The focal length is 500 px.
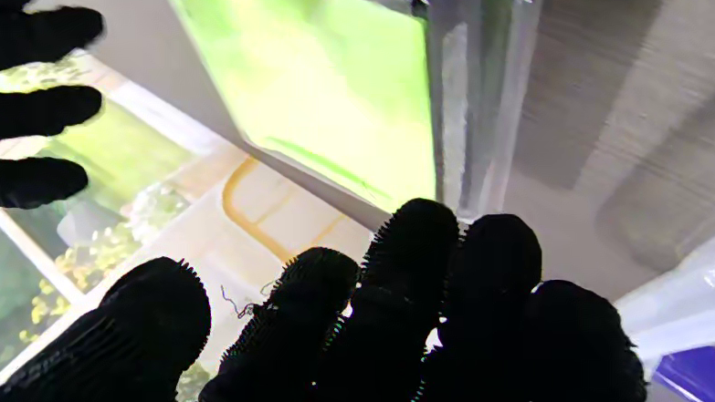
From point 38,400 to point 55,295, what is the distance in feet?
1.24

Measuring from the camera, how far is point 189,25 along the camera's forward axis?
0.699 ft

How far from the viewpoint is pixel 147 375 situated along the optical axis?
80mm

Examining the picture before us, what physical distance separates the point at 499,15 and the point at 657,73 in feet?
0.20

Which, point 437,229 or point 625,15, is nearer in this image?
point 437,229

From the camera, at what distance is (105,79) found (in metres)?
0.55

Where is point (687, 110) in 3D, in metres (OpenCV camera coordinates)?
(0.103, -0.029, 0.179)

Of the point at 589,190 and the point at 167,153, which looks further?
the point at 167,153

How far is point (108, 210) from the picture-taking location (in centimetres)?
43.4

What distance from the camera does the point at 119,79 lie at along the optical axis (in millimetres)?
544

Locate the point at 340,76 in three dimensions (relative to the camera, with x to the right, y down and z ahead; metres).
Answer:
(-0.007, -0.043, 0.175)

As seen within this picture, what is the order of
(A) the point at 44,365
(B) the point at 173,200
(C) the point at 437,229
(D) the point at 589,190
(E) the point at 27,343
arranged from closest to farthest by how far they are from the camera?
(A) the point at 44,365 → (C) the point at 437,229 → (D) the point at 589,190 → (E) the point at 27,343 → (B) the point at 173,200

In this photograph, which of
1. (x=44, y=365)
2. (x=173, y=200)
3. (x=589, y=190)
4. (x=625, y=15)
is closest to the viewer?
(x=44, y=365)

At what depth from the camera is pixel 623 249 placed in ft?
0.83

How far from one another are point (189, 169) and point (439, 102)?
350mm

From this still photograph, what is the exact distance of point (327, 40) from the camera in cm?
16.4

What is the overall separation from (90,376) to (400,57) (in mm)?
117

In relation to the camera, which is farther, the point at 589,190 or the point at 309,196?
the point at 309,196

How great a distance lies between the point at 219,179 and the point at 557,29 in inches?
13.09

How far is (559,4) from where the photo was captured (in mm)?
176

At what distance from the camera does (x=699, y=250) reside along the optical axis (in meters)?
0.22

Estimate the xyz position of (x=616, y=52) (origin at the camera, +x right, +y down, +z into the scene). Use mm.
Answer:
(82, -48, 177)
